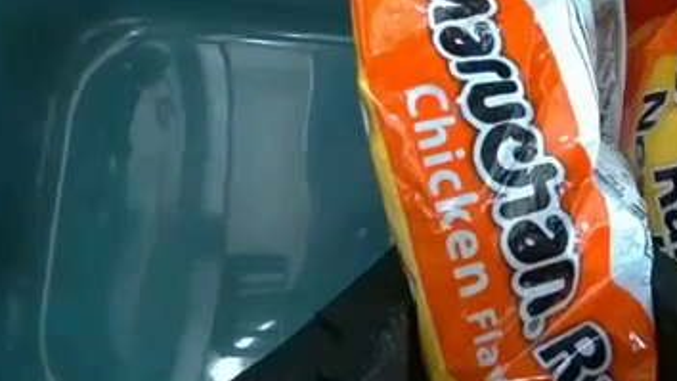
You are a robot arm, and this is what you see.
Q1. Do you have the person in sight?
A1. no

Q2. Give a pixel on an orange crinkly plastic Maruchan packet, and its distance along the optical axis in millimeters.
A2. (517, 142), 76 mm

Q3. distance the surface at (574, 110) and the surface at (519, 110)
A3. About 7 mm apart.

